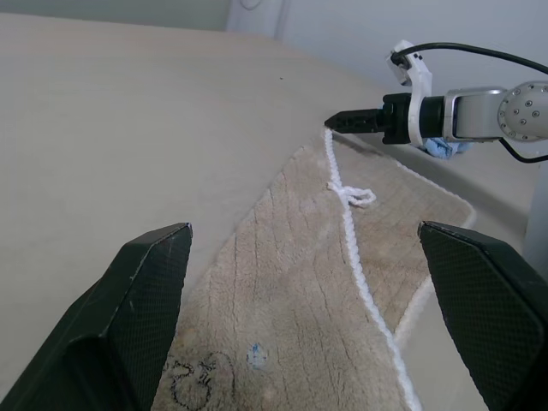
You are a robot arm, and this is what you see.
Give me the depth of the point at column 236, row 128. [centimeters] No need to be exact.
Approximately 39 centimeters
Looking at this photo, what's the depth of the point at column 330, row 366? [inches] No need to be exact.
Approximately 7 inches
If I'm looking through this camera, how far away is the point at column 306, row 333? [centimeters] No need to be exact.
Approximately 18 centimeters
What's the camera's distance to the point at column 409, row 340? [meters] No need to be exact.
Approximately 0.20 meters
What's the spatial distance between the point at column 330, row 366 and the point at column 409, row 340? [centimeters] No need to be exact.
Approximately 6 centimeters
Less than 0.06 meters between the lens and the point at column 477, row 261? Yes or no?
No
